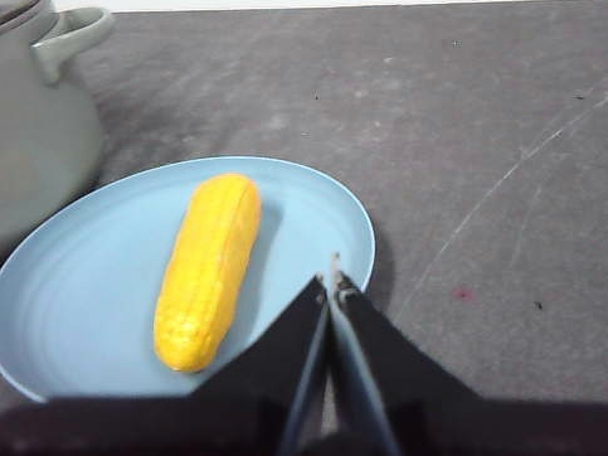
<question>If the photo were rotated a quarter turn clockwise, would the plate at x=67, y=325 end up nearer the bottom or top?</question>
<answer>Top</answer>
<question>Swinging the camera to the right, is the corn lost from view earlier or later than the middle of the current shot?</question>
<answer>Earlier</answer>
